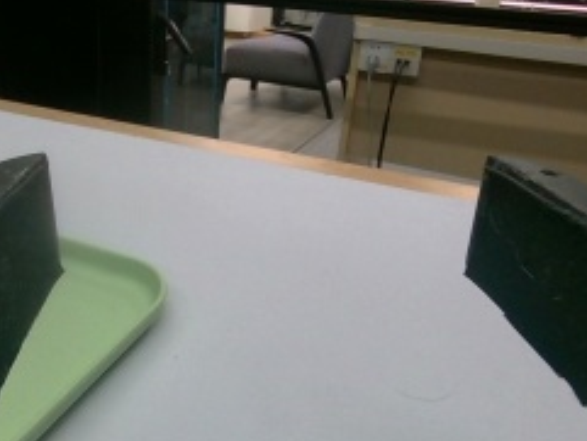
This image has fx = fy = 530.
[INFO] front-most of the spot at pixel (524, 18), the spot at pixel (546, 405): the spot at pixel (546, 405)
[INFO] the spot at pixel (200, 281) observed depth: 30.0 centimetres
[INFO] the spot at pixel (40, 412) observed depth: 18.3 centimetres
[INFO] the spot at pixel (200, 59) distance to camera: 172.6 centimetres
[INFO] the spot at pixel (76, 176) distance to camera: 42.2 centimetres
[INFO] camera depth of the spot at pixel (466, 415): 22.7 centimetres
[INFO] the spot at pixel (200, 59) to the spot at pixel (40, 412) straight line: 167.2 centimetres
